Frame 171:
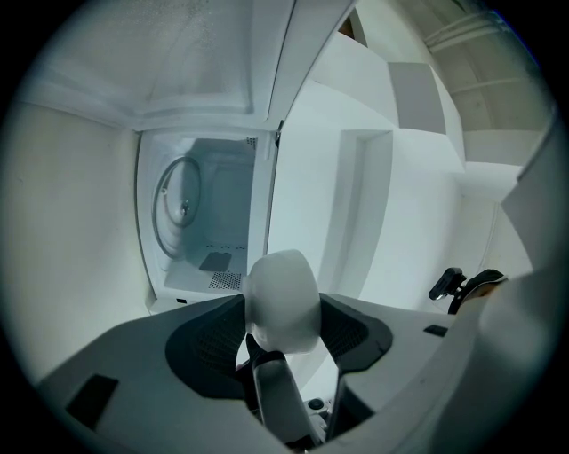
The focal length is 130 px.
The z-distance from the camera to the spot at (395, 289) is 25 inches.
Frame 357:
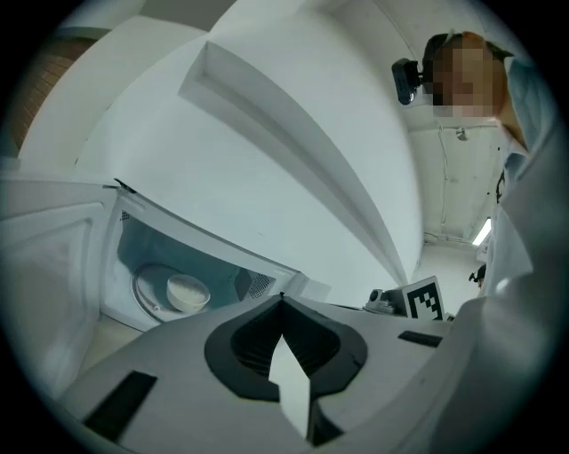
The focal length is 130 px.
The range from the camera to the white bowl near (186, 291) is 9 inches.
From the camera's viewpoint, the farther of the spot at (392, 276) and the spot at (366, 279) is the spot at (392, 276).
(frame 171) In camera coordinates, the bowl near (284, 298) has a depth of 3 inches.
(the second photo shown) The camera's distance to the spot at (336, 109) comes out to 17 inches.
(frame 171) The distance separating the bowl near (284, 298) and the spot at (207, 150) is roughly 15 inches.
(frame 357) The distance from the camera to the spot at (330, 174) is 26 inches.
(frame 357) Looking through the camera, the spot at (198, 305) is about 9 inches away.
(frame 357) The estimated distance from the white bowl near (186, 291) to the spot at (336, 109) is 31 inches.
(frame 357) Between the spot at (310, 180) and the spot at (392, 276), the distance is 84 inches.
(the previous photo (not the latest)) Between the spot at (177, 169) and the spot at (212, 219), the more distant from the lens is the spot at (212, 219).
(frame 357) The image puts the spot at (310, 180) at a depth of 24 inches.
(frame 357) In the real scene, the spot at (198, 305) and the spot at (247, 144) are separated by 20 inches, point to point.
